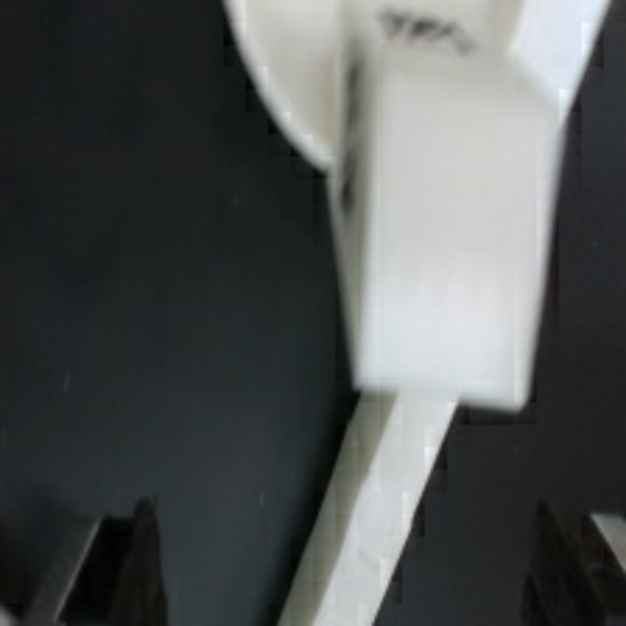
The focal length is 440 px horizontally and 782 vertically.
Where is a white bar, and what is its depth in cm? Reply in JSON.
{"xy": [378, 504], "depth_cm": 16.3}
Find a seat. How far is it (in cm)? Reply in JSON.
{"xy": [294, 71], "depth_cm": 15.3}
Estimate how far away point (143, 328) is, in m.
0.173
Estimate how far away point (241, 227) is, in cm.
17.0
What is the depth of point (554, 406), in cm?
19.6
